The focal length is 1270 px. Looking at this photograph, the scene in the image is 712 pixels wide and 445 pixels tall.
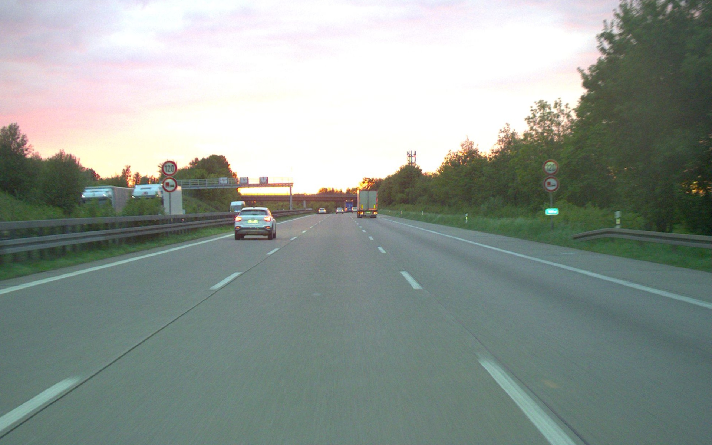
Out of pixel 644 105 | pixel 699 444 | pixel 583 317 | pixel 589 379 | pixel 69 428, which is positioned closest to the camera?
pixel 699 444

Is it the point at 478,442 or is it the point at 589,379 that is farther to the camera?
the point at 589,379

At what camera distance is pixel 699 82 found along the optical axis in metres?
46.9

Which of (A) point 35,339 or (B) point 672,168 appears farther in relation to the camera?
(B) point 672,168

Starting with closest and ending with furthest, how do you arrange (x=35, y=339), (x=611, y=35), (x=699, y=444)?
(x=699, y=444) < (x=35, y=339) < (x=611, y=35)

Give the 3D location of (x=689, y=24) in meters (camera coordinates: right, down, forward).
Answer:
(12.79, -7.34, 48.44)

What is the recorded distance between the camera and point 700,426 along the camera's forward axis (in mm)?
8948

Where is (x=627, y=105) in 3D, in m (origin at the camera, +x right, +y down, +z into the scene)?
(10.86, -4.42, 50.44)

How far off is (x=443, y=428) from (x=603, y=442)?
1154 mm

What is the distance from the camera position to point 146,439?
8.36 metres

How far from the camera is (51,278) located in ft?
88.6

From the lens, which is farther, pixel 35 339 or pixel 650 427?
pixel 35 339

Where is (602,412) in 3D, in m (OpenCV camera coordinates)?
(1.87, 1.45, 9.52)

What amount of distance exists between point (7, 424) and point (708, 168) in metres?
42.0

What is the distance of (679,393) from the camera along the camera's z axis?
10466 millimetres

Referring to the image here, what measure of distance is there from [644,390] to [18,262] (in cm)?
2182

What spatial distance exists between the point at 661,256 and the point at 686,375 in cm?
2434

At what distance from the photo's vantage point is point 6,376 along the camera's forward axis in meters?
11.5

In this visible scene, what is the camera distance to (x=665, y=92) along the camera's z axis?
50620 mm

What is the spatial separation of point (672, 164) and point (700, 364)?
127 ft

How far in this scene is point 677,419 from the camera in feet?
30.1

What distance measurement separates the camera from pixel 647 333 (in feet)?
50.3

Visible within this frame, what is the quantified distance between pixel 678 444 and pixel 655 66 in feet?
139
